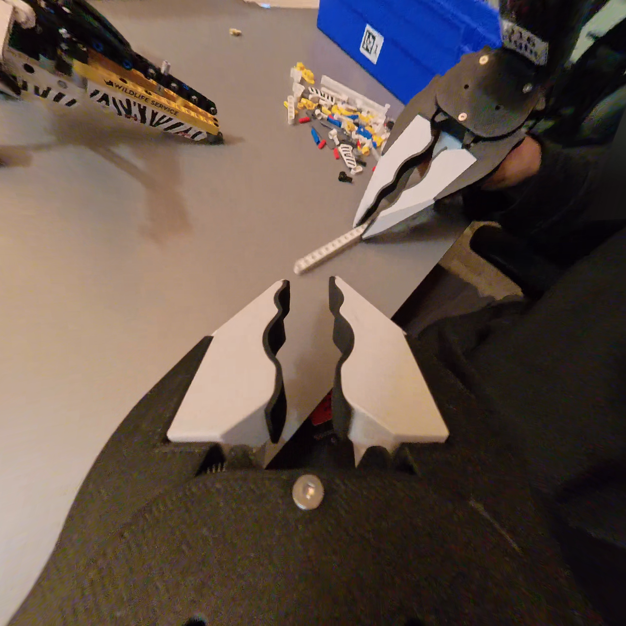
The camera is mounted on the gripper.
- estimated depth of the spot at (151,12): 0.343 metres.
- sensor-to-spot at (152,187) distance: 0.217 metres.
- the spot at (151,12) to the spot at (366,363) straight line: 0.534 metres.
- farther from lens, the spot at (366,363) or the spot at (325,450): The spot at (325,450).
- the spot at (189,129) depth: 0.239 metres.
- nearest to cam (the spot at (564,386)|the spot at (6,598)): The spot at (6,598).
